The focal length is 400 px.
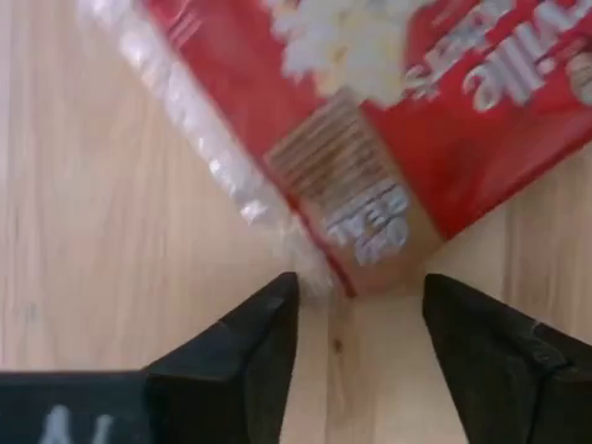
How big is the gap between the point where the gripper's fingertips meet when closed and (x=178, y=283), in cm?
5.2

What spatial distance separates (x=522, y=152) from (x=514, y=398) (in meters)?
0.055

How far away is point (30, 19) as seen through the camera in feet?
0.389

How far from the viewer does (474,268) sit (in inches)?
4.06

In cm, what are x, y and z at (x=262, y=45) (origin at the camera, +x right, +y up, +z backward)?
(-0.8, 4.1, -9.3)

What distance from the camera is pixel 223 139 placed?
102mm

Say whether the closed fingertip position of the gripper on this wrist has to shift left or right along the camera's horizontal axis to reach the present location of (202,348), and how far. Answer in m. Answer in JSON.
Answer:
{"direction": "left", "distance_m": 0.035}

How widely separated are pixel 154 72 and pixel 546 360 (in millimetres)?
107

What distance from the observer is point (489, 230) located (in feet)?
0.338

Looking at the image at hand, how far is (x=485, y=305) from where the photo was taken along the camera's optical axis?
8.0cm

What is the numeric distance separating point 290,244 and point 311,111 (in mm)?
36

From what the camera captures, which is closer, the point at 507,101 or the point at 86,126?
the point at 507,101

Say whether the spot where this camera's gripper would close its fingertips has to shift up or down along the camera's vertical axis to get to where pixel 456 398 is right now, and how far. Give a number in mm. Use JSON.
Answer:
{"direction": "down", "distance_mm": 19}

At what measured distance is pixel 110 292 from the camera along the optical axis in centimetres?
11.4

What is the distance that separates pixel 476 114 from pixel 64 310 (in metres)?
0.119

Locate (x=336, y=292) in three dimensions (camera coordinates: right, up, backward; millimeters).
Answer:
(11, -19, -107)

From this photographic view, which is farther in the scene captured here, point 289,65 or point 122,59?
point 122,59

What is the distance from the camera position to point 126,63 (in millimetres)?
115

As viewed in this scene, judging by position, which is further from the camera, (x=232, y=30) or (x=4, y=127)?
(x=4, y=127)

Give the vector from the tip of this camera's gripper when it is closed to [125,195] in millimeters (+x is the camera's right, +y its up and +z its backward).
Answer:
(-66, 27, -6)

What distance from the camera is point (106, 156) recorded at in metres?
0.115

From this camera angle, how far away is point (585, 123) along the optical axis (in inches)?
3.38

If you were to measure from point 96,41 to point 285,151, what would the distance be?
0.216 feet

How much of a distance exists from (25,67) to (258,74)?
0.236 feet

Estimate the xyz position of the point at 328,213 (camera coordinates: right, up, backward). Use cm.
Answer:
(0.8, 0.2, -9.8)
